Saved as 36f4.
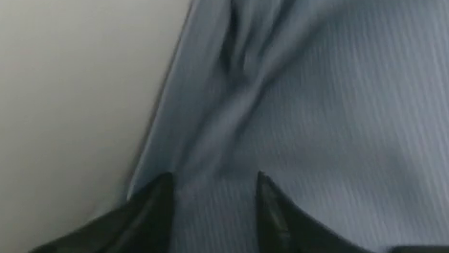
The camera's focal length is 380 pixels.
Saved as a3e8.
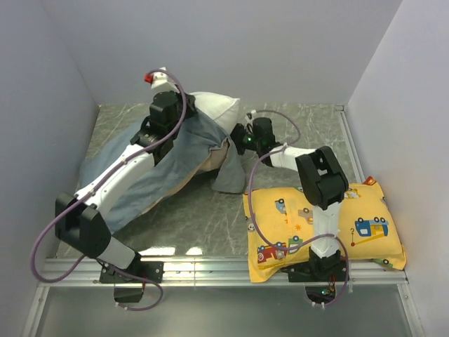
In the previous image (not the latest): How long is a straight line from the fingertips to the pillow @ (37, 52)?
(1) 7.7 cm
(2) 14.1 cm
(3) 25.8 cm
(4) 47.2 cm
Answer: 1
